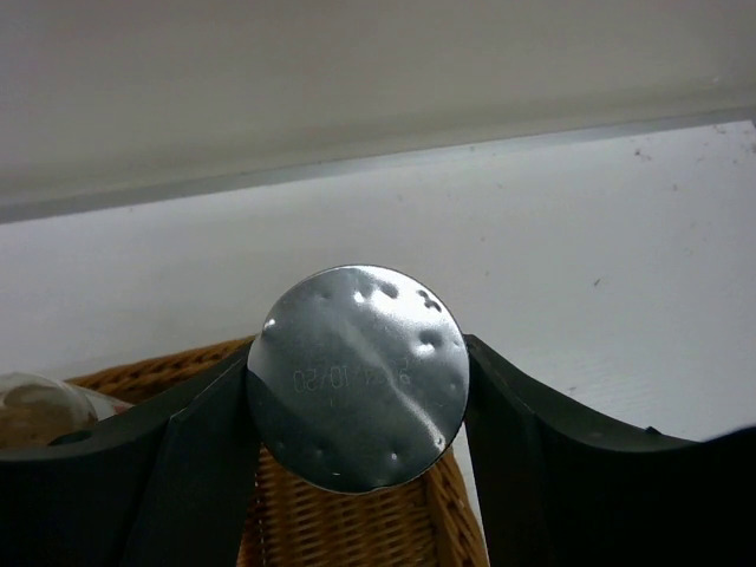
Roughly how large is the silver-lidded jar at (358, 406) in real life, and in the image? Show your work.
Physical span ≈ 5.6 cm
Opposite edges: (358, 266), (358, 491)
Apparent span = 491 - 266 = 225 px
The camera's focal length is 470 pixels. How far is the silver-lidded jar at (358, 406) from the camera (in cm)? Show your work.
Distance from the camera = focal length * physical span / apparent span = 470 * 5.6 / 225 = 11.7 cm
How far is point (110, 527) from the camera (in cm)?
6.2
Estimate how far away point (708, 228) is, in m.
0.38
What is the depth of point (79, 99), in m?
0.36
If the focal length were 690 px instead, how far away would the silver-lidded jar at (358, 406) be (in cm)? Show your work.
Distance from the camera = focal length * physical span / apparent span = 690 * 5.6 / 225 = 17.2 cm
